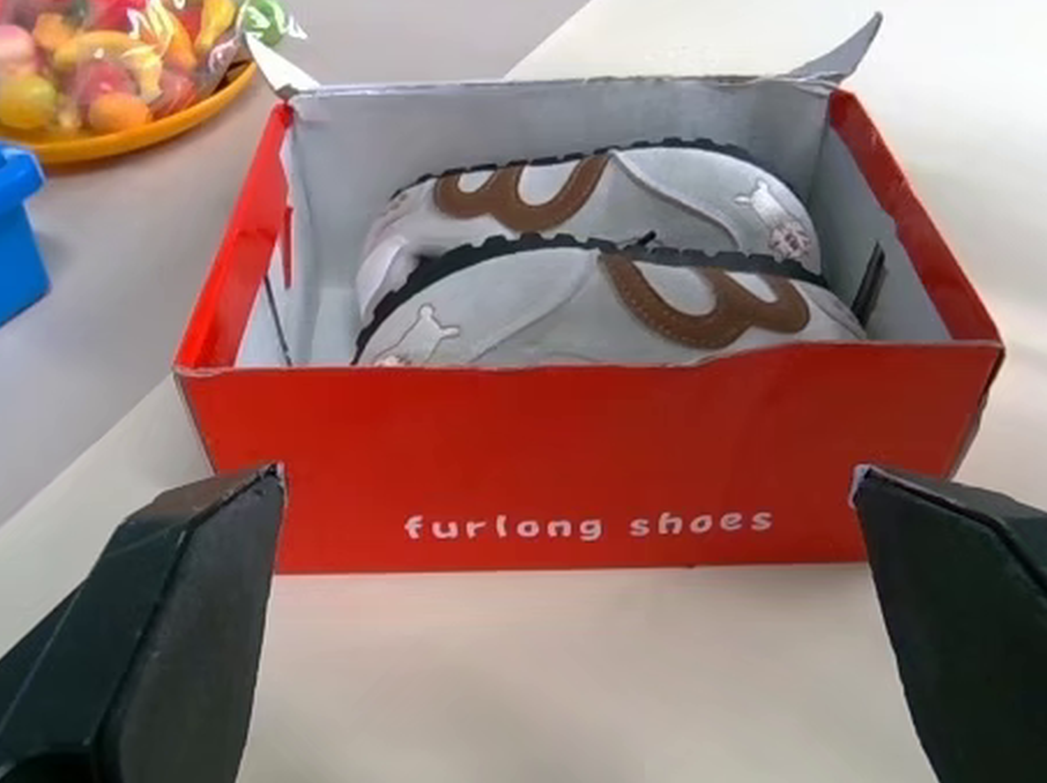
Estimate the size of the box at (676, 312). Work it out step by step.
Physical size ≈ 19.2 cm
Edge pixels: (176, 372), (965, 278)
Size in pixels = √((965 − 176)² + (372 − 278)²) = 795 px
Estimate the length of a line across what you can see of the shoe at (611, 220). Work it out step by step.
Physical size ≈ 14.0 cm
Edge pixels: (365, 247), (800, 201)
Size in pixels = √((800 − 365)² + (247 − 201)²) = 437 px
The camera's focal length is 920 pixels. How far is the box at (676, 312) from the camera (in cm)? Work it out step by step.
Distance from the camera = focal length × physical size / size in pixels = 920 × 19.2 / 795 = 22.2 cm
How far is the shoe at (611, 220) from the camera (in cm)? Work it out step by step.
Distance from the camera = focal length × physical size / size in pixels = 920 × 14.0 / 437 = 29.5 cm
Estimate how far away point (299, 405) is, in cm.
20.9
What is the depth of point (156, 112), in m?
0.433
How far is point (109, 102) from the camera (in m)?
0.422
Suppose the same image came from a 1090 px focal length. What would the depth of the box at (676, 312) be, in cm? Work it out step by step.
Distance from the camera = focal length × physical size / size in pixels = 1090 × 19.2 / 795 = 26.3 cm
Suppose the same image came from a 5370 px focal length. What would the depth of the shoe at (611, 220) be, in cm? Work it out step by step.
Distance from the camera = focal length × physical size / size in pixels = 5370 × 14.0 / 437 = 172.0 cm
